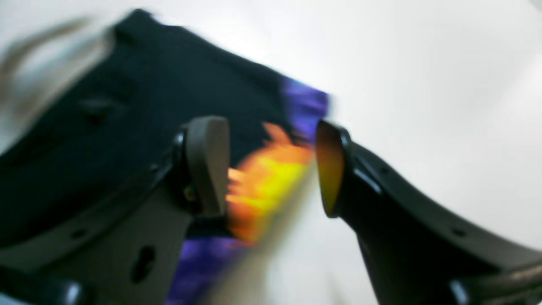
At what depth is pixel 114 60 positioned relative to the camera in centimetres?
23.0

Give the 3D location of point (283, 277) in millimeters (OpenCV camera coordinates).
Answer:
(9, 97, 179)

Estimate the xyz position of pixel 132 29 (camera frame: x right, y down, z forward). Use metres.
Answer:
(-0.149, -0.132, 0.247)

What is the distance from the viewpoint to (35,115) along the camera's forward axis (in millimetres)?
221

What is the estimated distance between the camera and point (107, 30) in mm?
262

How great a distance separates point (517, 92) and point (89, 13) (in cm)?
49.9

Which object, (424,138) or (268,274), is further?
(424,138)

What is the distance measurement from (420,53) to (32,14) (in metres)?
0.46

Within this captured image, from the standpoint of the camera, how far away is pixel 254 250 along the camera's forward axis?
184 millimetres

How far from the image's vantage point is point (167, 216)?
78 millimetres

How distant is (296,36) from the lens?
0.882ft

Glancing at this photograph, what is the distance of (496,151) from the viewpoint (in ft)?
0.74

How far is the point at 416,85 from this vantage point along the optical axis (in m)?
0.25

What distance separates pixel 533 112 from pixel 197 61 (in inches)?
14.18

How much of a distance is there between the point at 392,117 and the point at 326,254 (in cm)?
14.9

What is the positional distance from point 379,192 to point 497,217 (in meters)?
0.22

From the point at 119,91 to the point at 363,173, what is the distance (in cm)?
23.3

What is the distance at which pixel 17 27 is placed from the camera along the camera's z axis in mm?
263

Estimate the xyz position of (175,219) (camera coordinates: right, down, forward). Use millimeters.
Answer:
(-35, 24, 84)

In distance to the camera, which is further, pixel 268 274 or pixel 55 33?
pixel 55 33
